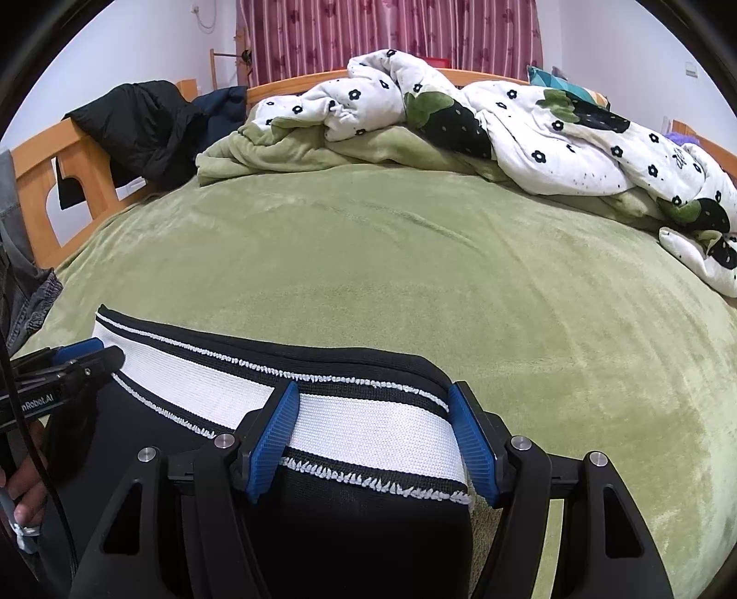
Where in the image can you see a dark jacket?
(138, 125)

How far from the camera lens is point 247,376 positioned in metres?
0.127

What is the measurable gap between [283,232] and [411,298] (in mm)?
194

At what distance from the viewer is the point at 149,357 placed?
14.2 cm

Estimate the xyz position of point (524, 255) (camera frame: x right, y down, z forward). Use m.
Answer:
(0.163, -0.064, 0.272)

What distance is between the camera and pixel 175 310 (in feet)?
0.760

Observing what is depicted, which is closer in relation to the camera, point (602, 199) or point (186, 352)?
point (186, 352)

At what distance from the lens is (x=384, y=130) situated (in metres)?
0.485

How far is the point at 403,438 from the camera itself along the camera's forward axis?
0.096 metres

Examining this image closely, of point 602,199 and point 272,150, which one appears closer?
point 602,199

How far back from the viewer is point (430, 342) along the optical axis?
0.193m

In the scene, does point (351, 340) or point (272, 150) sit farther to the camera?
point (272, 150)

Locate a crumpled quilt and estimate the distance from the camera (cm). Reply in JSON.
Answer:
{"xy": [530, 125], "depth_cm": 39.5}

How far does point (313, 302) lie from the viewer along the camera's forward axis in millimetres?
228

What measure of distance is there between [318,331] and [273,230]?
19.4cm

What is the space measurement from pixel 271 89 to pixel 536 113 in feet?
2.557

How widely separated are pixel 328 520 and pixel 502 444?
63 millimetres

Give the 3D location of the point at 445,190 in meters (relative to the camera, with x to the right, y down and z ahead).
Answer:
(0.113, -0.194, 0.407)

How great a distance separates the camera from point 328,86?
44.5 cm
